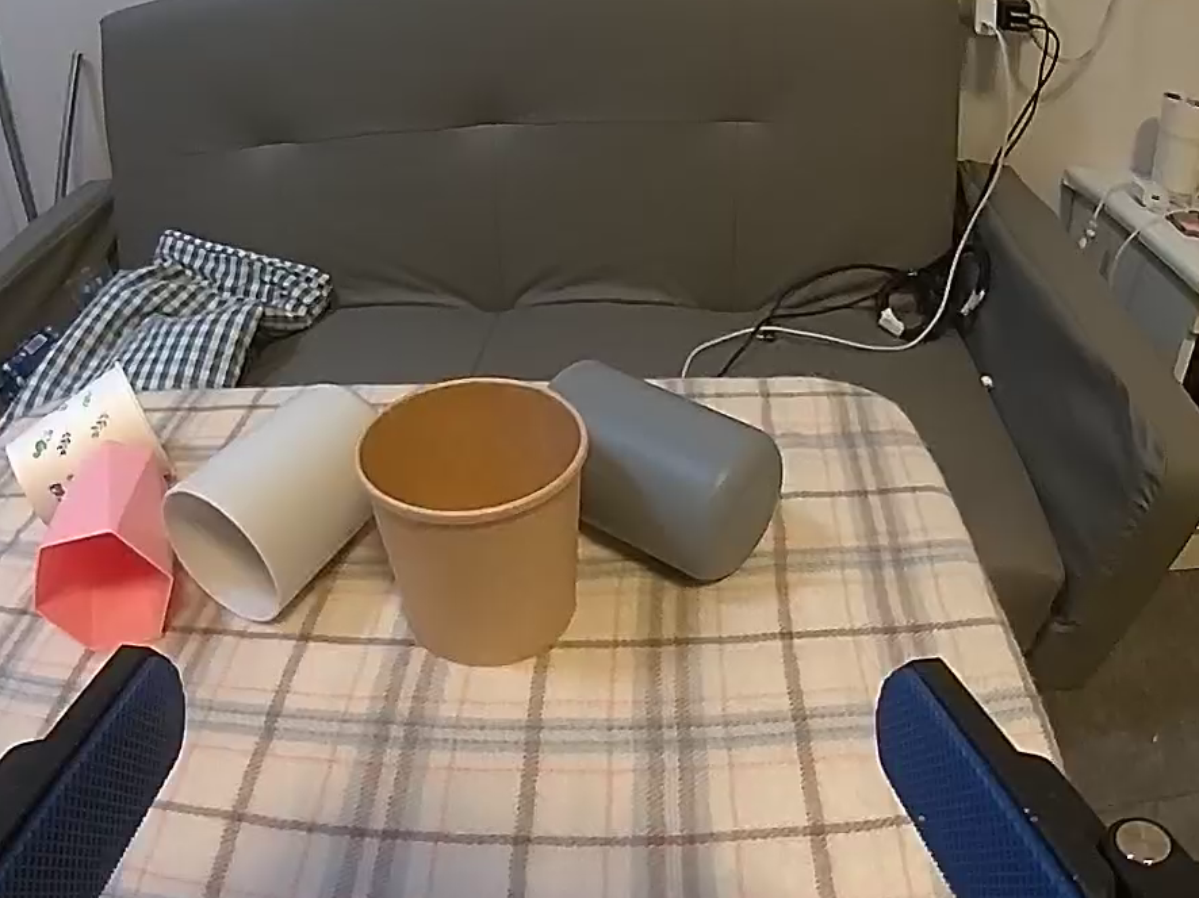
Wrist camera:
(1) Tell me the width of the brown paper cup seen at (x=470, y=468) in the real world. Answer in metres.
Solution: 0.071 metres
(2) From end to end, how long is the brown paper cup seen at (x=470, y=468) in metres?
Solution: 0.116 metres
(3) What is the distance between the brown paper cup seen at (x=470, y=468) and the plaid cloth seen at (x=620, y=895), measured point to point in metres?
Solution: 0.185 metres
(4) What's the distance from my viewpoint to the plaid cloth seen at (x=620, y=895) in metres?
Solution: 0.235 metres
